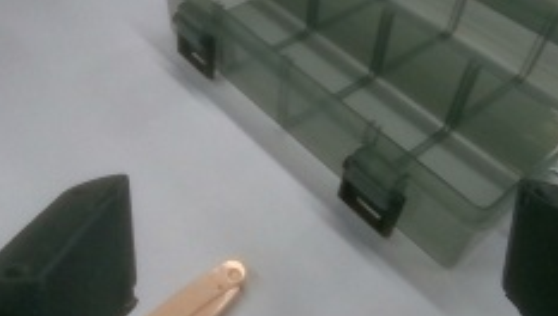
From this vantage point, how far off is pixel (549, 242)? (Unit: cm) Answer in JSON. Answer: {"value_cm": 8.7}
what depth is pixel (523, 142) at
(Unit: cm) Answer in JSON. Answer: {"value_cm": 21.8}
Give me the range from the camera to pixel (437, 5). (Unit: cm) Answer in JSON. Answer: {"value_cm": 29.9}
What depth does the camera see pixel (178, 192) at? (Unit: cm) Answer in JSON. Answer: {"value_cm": 21.7}
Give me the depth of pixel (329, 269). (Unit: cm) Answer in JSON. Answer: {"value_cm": 19.7}
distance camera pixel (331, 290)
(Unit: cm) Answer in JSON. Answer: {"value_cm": 19.1}
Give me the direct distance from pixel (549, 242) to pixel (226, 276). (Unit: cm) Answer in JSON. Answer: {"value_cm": 12.2}
